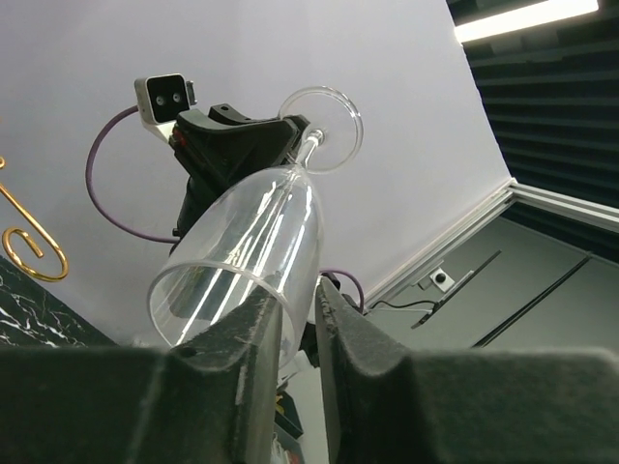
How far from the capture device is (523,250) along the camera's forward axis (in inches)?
126.21

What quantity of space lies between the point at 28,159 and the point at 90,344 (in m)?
0.357

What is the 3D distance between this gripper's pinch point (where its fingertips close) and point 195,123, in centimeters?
22.6

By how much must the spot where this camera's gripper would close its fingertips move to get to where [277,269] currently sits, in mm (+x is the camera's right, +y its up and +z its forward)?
(-8, 5, 3)

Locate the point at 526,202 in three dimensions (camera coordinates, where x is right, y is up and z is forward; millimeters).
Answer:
(531, 76, 891)

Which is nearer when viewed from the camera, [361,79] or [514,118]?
[361,79]

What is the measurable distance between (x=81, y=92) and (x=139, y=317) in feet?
1.522

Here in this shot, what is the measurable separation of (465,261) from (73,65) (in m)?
3.413

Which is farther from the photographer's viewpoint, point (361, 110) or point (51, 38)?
point (361, 110)

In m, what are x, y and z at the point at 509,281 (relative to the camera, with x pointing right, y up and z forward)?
(1.673, -0.382, 3.046)

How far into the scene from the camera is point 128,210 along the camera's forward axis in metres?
0.745

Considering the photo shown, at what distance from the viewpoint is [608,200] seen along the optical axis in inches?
95.69

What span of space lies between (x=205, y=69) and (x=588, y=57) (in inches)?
86.04

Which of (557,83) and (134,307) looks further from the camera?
(557,83)

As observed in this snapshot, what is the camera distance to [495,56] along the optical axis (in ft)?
8.183

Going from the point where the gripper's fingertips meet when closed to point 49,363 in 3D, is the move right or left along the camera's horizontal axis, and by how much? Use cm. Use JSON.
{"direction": "left", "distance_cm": 2.1}

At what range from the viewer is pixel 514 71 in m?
2.432

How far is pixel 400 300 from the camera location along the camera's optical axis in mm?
945

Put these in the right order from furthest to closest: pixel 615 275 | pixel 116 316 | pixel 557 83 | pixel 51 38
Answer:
pixel 615 275
pixel 557 83
pixel 116 316
pixel 51 38

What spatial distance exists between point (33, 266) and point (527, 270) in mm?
3301

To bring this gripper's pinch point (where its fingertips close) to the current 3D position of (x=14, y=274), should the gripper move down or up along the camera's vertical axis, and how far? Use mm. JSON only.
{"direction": "down", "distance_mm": 51}

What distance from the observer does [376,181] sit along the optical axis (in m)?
0.836

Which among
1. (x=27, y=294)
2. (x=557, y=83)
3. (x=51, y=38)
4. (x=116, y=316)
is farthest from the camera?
(x=557, y=83)

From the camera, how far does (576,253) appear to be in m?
2.931

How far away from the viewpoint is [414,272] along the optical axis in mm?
915

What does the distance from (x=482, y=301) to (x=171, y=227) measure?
2.895m

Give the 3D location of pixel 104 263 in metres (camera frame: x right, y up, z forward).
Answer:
(-0.401, -0.059, 0.767)
